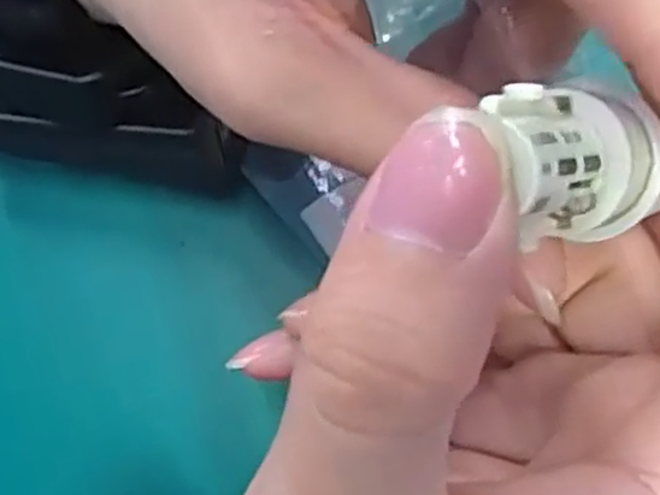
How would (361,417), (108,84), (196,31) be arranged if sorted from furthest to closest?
(108,84), (196,31), (361,417)

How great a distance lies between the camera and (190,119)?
0.631ft

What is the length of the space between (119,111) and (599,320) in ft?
0.38

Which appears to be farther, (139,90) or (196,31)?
(139,90)

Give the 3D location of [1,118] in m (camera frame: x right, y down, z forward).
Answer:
(-0.078, -0.031, 0.205)

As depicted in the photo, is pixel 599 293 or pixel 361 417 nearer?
pixel 361 417

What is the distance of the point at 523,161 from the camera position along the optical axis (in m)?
0.09

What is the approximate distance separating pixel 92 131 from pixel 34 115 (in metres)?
0.01

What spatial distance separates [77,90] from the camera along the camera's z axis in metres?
0.19

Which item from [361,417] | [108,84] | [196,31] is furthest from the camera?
[108,84]

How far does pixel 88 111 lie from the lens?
7.74 inches

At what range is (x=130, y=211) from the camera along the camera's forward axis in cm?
23.7

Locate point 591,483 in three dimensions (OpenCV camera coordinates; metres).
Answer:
(0.036, 0.033, 0.115)

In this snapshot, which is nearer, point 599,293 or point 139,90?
point 599,293

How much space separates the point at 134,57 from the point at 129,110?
1.3 centimetres

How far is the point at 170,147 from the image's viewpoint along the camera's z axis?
0.20 m

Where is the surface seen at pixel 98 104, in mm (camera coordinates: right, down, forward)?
(-53, -33, 195)

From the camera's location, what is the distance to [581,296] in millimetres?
146

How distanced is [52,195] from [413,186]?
16.8 centimetres

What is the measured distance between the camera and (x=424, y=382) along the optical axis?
89 millimetres

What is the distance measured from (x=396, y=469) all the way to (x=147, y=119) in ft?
0.41

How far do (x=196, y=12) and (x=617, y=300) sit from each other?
8.5 centimetres

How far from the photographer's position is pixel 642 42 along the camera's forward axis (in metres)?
0.10
